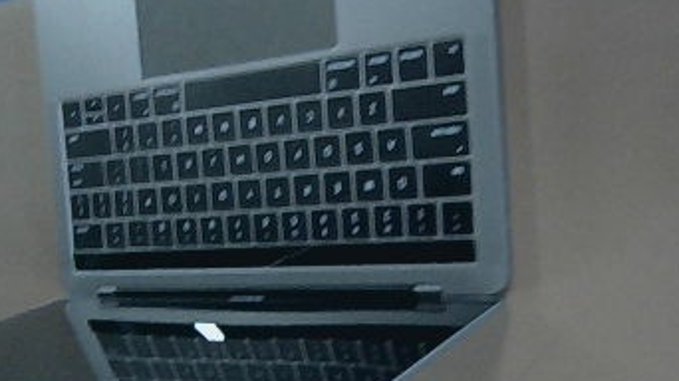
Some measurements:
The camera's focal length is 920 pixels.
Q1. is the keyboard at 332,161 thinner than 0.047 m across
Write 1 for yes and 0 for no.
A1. 0

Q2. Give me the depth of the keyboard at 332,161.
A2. 0.460 m

